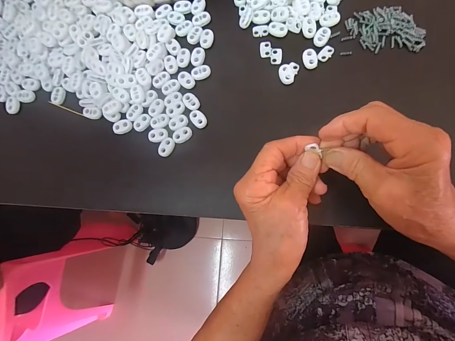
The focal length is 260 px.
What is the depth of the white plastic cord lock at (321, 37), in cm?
28.6
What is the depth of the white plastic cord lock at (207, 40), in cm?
30.5
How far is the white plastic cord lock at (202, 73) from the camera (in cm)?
30.0
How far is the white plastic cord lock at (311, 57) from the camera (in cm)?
28.7
